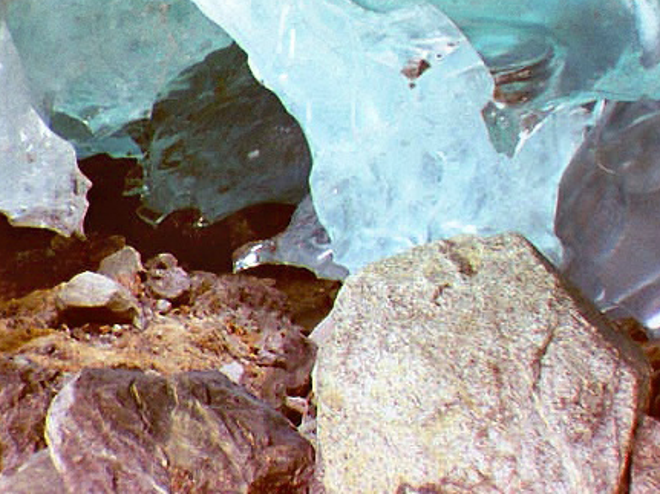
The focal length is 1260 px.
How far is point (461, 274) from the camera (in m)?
2.718
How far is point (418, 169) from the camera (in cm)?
321.8
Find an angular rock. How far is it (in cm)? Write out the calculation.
Location: (97, 302)
Opposite edges: (55, 295), (141, 311)
Span in the image = sqrt((141 - 55)^2 + (311 - 295)^2) = 87 px
Physical span ≈ 25.0 cm
Depth = focal length * physical span / span in the image = 1260 * 25.0 / 87 = 362.1 cm
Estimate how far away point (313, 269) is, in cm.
383.4
